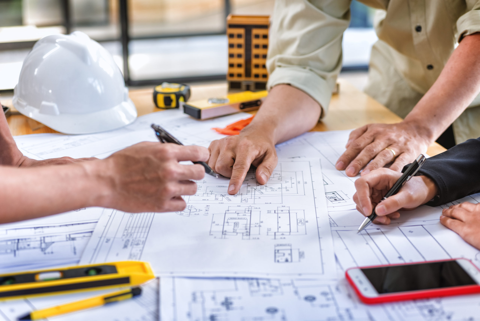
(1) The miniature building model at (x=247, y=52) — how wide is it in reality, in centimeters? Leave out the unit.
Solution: 9.0
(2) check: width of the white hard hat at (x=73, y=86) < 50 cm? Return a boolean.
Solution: True
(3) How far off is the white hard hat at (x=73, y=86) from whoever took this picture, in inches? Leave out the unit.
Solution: 43.7
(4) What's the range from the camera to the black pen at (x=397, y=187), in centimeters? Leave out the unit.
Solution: 87.8
